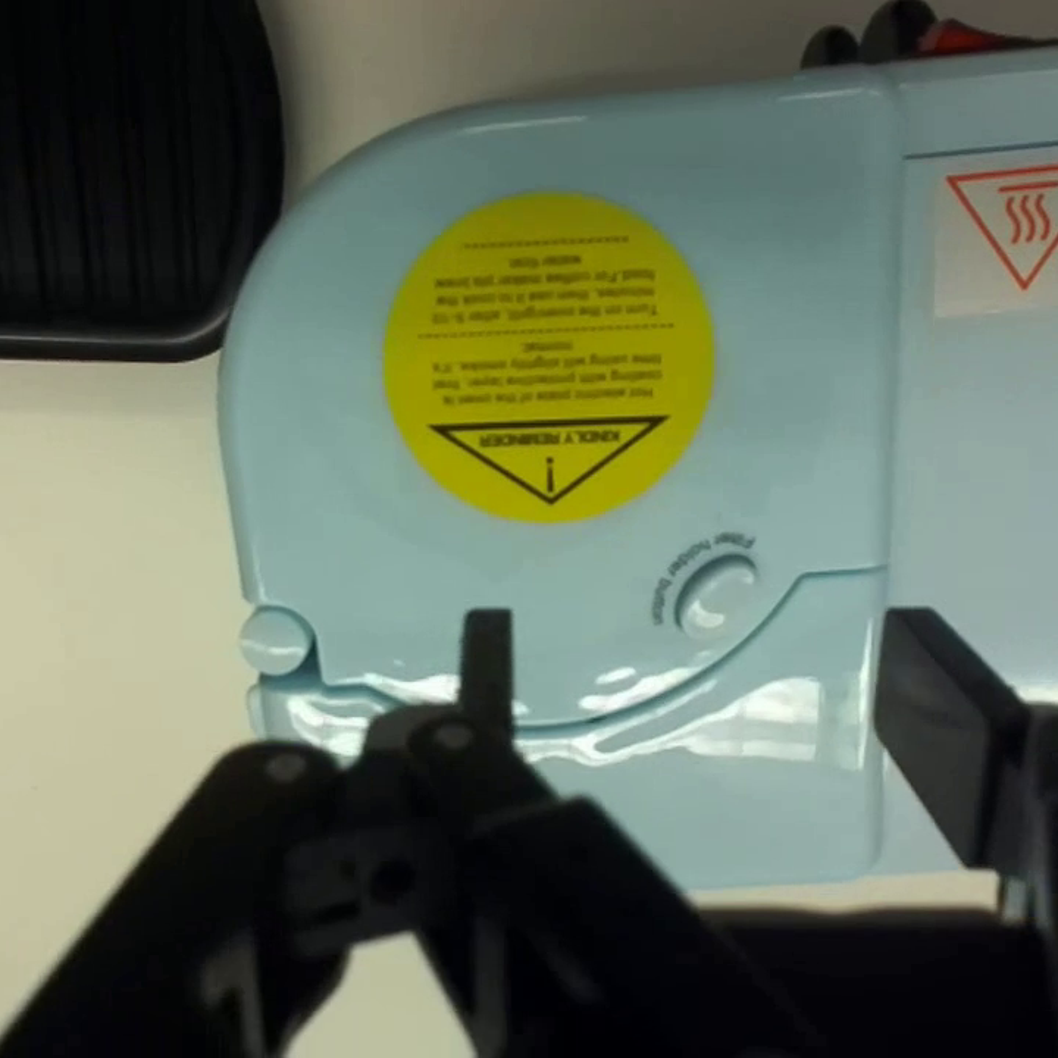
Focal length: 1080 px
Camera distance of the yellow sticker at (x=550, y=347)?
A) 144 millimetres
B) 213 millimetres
B)
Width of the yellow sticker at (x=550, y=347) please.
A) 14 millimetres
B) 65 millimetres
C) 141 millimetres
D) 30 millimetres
B)
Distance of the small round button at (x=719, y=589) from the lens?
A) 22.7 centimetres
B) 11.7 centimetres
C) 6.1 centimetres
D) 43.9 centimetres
A)
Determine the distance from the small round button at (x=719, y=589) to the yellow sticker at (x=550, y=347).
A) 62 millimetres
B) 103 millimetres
A)
